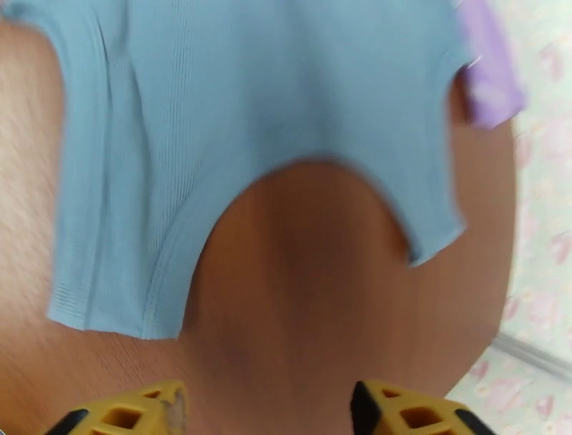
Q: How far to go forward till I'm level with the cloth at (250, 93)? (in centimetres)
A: 10.1 centimetres
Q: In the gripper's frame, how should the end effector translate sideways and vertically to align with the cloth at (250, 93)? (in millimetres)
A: 17 millimetres to the left and 86 millimetres up
